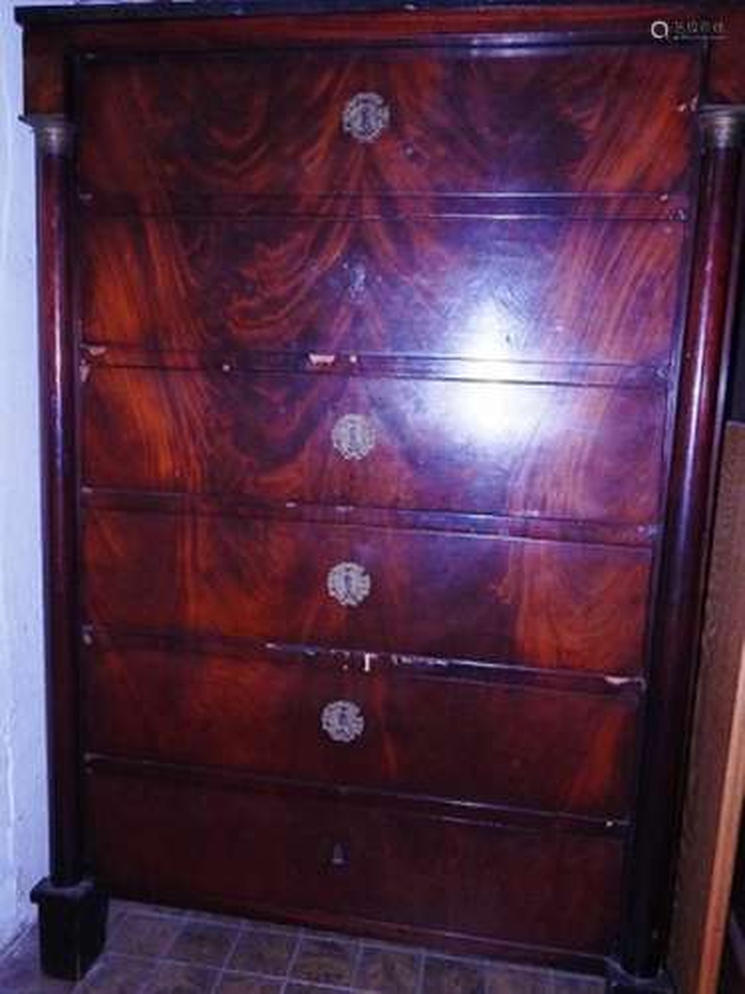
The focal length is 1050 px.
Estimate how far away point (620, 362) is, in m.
1.40
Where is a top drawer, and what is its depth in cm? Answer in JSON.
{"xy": [390, 124], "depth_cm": 140.9}
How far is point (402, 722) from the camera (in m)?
1.51
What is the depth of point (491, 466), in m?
1.44
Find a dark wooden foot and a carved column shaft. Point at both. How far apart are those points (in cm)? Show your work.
Dark wooden foot: pixel (70, 927), depth ~ 157.2 cm
Carved column shaft: pixel (56, 486), depth ~ 150.5 cm
Offset in the image plane ~ 65.9 cm
Depth offset = 157.2 - 150.5 = 6.7 cm
Distance = sqrt(offset in the image plane**2 + depth offset**2) = sqrt(65.9**2 + 6.7**2) = 66.2 cm
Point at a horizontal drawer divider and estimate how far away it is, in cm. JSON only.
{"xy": [406, 205], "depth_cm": 141.9}
